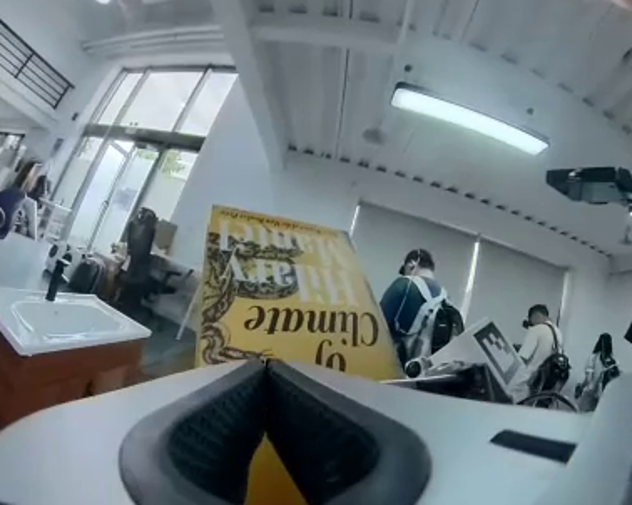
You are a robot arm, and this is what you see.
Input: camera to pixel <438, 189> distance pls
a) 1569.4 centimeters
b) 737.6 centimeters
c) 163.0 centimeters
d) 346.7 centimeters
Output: d
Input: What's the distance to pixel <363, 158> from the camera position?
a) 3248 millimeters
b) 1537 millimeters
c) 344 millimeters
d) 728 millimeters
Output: a
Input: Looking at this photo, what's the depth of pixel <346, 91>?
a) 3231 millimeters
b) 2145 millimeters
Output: b
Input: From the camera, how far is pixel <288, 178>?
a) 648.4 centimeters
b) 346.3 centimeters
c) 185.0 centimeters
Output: b
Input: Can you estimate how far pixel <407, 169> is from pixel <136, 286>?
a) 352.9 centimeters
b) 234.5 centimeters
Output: a
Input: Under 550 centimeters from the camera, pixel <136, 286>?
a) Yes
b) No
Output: a
